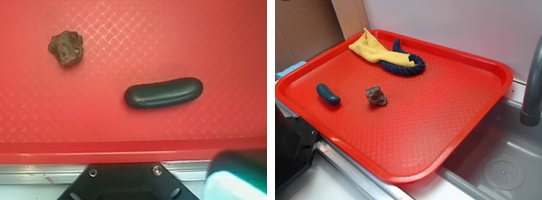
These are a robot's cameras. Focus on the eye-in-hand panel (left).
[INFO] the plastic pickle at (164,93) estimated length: 7cm
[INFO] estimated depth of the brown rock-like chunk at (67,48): 27cm
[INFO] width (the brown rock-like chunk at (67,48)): 3cm
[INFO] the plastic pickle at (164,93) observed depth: 27cm
